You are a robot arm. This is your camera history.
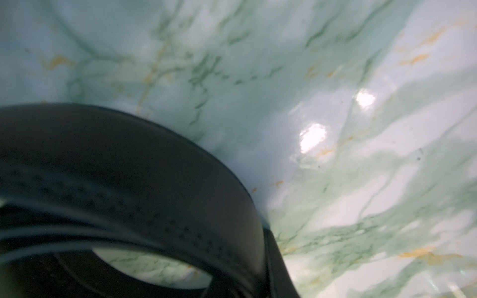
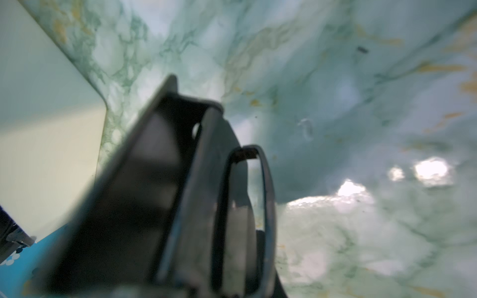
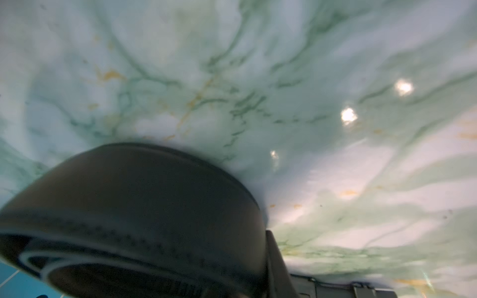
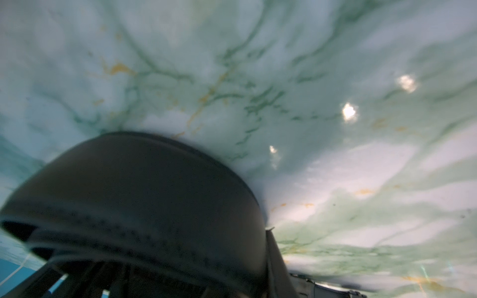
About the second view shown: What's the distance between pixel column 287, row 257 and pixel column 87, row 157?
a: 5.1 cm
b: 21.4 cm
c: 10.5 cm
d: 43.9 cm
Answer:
b
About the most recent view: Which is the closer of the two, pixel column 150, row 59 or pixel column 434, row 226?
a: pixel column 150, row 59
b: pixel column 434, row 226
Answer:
a
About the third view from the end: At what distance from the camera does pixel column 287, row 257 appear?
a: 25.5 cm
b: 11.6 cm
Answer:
b
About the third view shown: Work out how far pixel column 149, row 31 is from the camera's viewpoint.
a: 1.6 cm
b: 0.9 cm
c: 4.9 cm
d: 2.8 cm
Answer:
c
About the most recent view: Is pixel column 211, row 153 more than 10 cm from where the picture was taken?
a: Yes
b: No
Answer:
b
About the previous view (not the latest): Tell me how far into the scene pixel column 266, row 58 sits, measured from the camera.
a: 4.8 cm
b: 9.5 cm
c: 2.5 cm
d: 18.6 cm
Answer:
a
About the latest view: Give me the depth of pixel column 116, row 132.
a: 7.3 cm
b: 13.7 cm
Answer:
a
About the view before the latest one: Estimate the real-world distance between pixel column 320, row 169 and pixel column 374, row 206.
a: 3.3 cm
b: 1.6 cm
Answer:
a
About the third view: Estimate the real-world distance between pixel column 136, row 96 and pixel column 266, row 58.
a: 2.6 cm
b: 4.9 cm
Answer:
b
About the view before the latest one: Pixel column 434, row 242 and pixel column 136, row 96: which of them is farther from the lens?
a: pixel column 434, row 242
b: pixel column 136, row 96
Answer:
a
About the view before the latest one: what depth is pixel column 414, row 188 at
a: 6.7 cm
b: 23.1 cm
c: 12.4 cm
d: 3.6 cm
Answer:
a
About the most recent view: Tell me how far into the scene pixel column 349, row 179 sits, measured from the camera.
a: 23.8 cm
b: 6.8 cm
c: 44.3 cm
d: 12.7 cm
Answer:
b
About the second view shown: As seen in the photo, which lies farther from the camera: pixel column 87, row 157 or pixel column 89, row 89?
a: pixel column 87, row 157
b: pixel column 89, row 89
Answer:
a
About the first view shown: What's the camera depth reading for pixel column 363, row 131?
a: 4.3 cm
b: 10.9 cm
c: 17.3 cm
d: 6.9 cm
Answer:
d
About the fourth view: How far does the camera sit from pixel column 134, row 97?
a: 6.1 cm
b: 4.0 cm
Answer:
a
